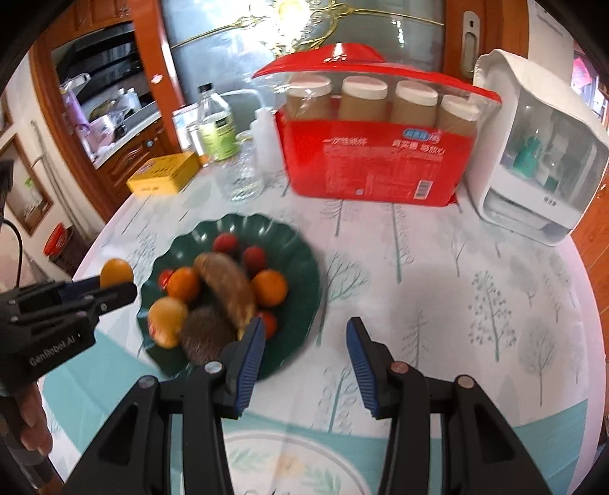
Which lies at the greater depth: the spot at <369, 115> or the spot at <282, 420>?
I think the spot at <369, 115>.
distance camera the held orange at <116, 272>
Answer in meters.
Close to 0.136 meters.
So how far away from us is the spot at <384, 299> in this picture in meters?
It's about 0.259 meters away.
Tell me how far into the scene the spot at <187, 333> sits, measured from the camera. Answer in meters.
0.192 meters from the camera.
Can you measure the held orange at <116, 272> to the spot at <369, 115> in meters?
It comes to 0.304 meters.
